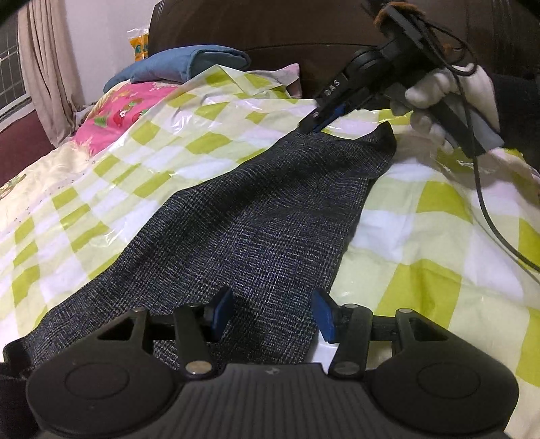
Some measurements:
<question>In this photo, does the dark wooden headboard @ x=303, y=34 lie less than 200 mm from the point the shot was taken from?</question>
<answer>nope</answer>
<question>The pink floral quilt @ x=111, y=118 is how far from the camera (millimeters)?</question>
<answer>about 530 mm</answer>
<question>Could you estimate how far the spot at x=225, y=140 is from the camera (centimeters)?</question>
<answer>about 36.0 cm</answer>
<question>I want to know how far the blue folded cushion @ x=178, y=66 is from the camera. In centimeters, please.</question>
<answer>about 46.9 cm</answer>
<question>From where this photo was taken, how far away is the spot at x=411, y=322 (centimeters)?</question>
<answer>about 8.1 cm</answer>
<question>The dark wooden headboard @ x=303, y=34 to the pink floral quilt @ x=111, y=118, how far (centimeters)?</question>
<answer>about 56.3 cm</answer>
